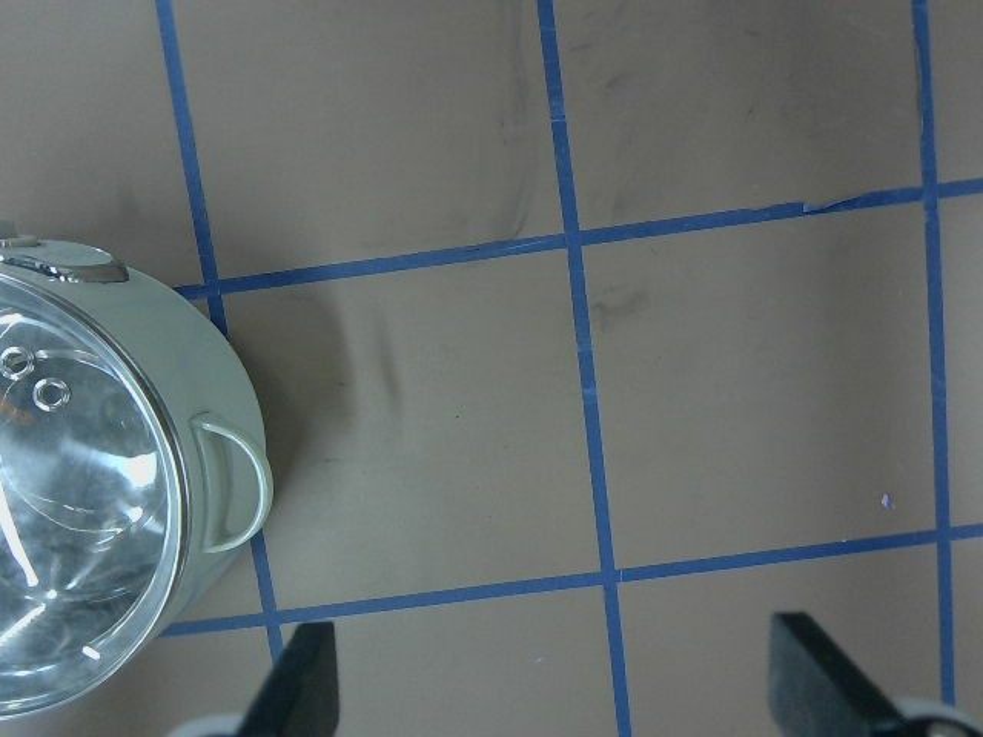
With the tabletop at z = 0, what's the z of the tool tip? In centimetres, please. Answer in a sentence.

The tool tip's height over the tabletop is 32.8 centimeters.

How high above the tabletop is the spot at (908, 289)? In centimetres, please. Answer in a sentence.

Relative to the tabletop, the height of the spot at (908, 289) is 0.0 centimeters.

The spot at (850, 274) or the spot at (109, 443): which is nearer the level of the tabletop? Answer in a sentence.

The one that's lower is the spot at (850, 274).

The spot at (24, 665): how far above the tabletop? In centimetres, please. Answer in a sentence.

Measured up from the tabletop, the spot at (24, 665) is at 10.6 centimeters.

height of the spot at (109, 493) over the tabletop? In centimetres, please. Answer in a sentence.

Measured up from the tabletop, the spot at (109, 493) is at 5.2 centimeters.

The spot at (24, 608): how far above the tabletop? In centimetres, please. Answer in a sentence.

The spot at (24, 608) is 7.9 centimeters above the tabletop.

